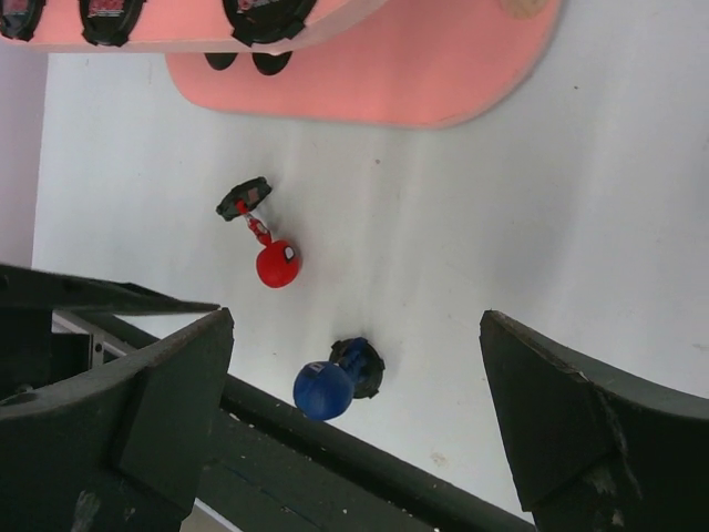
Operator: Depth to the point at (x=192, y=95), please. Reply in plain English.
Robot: Depth: 44.9 centimetres.
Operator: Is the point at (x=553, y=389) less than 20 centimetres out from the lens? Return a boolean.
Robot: True
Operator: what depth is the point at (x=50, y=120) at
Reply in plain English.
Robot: 63.7 centimetres or so.
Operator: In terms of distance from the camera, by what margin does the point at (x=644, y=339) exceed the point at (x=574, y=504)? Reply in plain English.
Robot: 20.1 centimetres behind.
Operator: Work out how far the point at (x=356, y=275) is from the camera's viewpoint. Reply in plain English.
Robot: Close to 39.2 centimetres.
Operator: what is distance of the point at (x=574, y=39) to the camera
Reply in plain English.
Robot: Depth: 29.8 centimetres.
